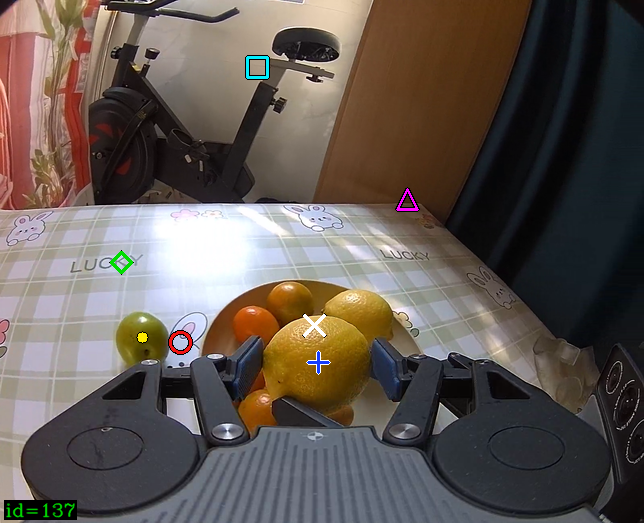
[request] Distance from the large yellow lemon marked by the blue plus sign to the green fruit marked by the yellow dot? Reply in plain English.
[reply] My estimate is 13.4 centimetres.
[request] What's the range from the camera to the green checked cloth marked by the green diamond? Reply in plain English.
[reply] The depth is 27.2 centimetres.
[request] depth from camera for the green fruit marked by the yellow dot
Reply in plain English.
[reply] It's 18.1 centimetres away.
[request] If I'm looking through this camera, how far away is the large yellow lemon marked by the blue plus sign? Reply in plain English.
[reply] I'd estimate 12.8 centimetres.
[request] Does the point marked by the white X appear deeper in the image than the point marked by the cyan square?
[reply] No.
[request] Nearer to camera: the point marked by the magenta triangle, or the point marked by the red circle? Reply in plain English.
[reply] The point marked by the red circle is nearer the lens.
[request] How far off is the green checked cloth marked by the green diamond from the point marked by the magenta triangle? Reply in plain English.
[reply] Estimated: 53.6 centimetres.
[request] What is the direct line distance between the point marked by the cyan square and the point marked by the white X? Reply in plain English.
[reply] I'd say 118.2 centimetres.
